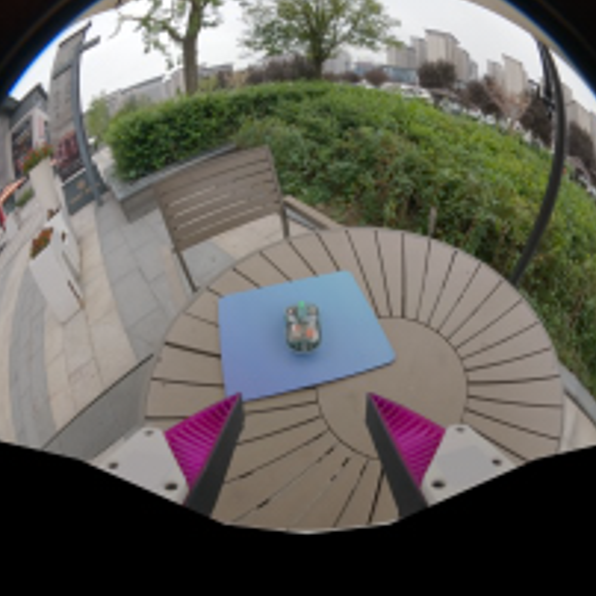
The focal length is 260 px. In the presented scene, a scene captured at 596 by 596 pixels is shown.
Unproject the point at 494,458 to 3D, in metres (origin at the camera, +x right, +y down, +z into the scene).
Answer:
(0.075, 0.062, 0.060)

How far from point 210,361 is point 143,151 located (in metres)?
3.045

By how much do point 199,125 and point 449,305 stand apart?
10.890 feet

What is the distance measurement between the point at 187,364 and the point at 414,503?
0.398 m

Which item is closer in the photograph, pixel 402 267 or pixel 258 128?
pixel 402 267

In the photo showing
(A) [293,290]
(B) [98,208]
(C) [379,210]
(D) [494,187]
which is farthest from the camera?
(B) [98,208]

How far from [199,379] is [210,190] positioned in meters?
0.750

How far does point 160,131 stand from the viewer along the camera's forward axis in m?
2.198

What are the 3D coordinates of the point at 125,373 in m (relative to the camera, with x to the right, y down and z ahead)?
(-0.961, 0.412, 1.147)

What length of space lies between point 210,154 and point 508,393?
10.777 feet

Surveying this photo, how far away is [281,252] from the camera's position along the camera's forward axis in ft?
1.880

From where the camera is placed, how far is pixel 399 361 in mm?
375

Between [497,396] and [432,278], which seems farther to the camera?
[432,278]

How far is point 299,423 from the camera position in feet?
1.059

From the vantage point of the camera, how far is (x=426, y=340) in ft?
1.295

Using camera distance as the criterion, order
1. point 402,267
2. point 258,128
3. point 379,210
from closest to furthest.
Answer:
point 402,267 < point 379,210 < point 258,128

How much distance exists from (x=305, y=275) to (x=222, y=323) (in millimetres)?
188

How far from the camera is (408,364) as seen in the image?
14.53 inches

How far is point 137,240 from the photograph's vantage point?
204.6cm

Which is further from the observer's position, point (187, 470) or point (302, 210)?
point (302, 210)

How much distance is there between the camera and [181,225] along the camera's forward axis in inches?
34.50

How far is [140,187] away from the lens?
220.8cm

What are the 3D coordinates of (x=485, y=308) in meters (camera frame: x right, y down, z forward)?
(0.384, 0.020, 0.428)
